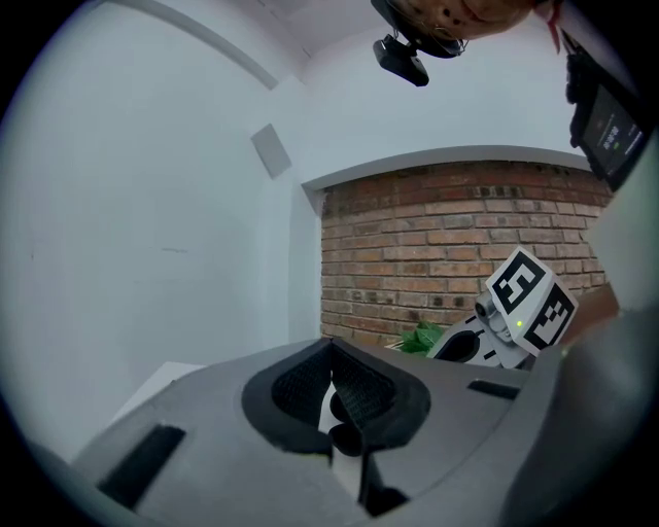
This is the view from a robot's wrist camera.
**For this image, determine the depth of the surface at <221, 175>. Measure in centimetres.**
49.2cm

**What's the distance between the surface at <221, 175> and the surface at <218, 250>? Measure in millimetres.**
300mm

